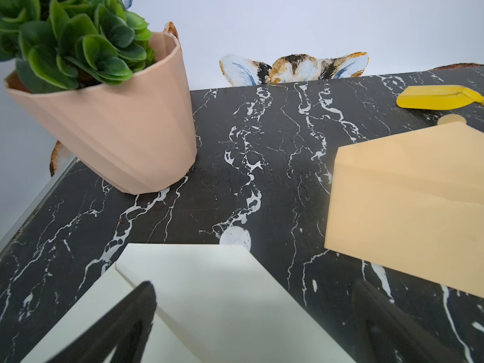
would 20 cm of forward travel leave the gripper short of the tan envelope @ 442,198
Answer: No
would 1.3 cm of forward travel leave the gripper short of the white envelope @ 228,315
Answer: Yes
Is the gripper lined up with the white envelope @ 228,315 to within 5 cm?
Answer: No
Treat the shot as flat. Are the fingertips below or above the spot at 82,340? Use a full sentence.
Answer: In the shot, the fingertips are above the spot at 82,340.
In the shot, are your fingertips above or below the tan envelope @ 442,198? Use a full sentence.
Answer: The fingertips appear below the tan envelope @ 442,198 in the shot.
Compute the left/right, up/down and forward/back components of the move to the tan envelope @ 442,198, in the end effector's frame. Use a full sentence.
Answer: It's 18.7 cm to the right, 2.1 cm down and 10.9 cm forward.
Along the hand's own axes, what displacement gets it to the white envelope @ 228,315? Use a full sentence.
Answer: It's 2.0 cm to the left, 6.6 cm down and 2.9 cm forward.
